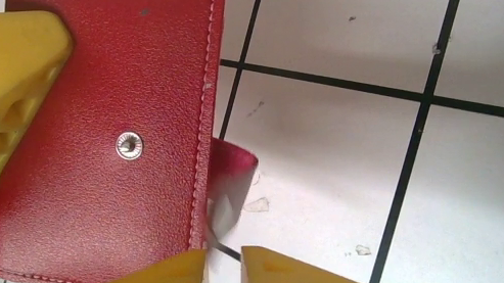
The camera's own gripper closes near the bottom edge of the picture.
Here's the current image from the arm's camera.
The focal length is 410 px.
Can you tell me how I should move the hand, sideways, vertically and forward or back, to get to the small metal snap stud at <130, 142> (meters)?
left 0.029, up 0.010, forward 0.042
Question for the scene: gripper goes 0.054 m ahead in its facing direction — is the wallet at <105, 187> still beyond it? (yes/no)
no
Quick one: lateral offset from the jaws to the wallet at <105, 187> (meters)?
left 0.037
